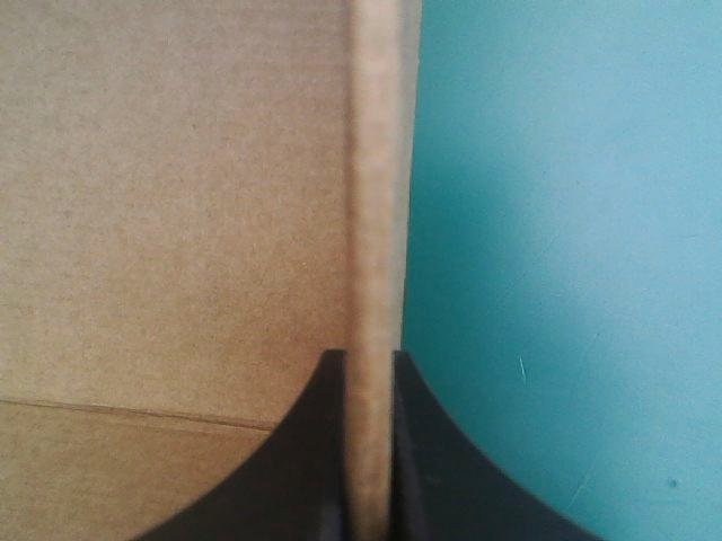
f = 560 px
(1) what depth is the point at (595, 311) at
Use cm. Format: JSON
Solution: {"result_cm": 26.2}
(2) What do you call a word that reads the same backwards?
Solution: A palindrome
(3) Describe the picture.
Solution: A close-up shows brown cardboard, likely a box, beside a scratched teal surface, with dark gripper fingers at the bottom.
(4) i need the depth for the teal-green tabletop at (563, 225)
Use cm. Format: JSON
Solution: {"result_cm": 27.1}
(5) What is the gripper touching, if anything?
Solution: It seems to be at a cardboard edge.
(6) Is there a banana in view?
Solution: No, there is no banana in the photo.
